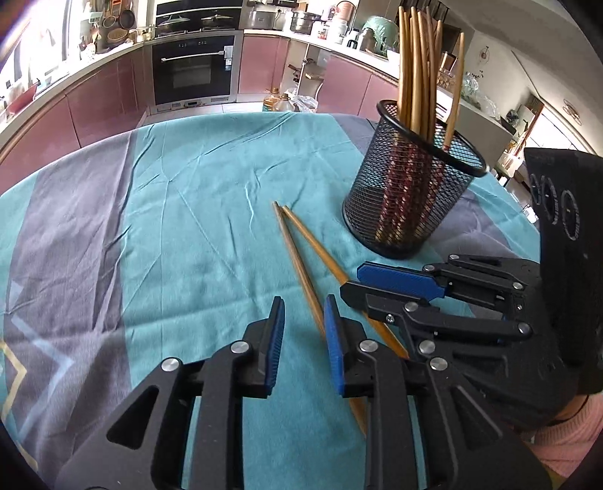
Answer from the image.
**The surface at [237, 106] or the surface at [314, 51]: which one is farther away from the camera?**
The surface at [237, 106].

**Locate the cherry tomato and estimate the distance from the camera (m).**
No cherry tomato in this image.

**How far away does the oven sit from the point where this was shot?**
Approximately 1.505 m.

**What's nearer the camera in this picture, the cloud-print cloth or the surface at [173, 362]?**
Not in this picture.

